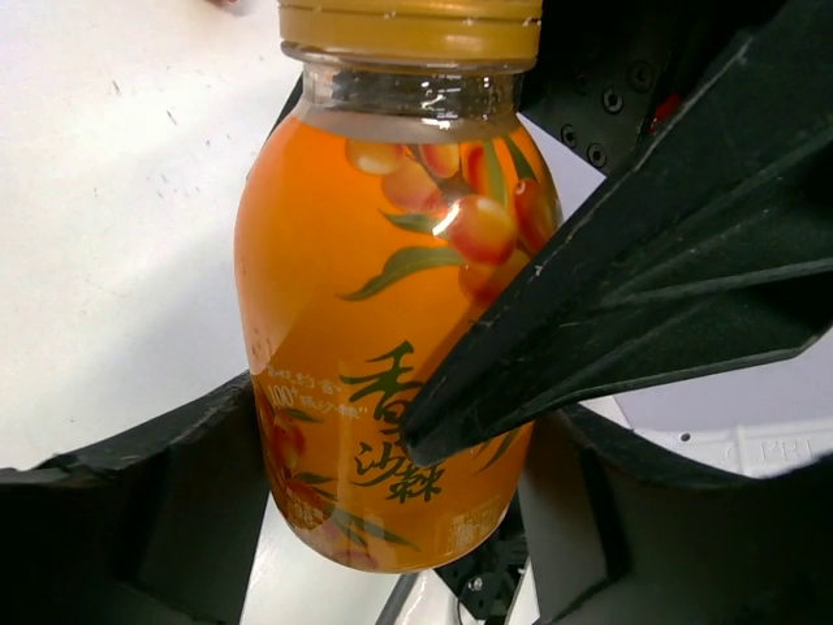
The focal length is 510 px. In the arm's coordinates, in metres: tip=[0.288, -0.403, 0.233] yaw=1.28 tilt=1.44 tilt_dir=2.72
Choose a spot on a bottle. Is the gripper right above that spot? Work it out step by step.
Bottle: pixel (400, 195)
Spot straight below the gripper: (395, 374)
Error right in the picture: about -0.056 m
Error up in the picture: about -0.006 m (measured parallel to the ground, though from here the point appears above the landing spot)
Picture right, in the arm's axes = (cos(yaw), sin(yaw)) = (cos(1.28), sin(1.28)) = (0.287, 0.958)
Picture up, in the arm's axes = (-sin(yaw), cos(yaw)) = (-0.958, 0.287)
Move = error right * picture right + error up * picture up = -0.056 * (0.287, 0.958) + (-0.006) * (-0.958, 0.287) = (-0.010, -0.055) m
Target = tip + move = (0.288, -0.403) + (-0.010, -0.055) = (0.278, -0.458) m
Length of the move = sqrt((-0.010)^2 + (-0.055)^2) = 0.056 m
Lined up (within 0.02 m)? 0.056 >= 0.02, so no
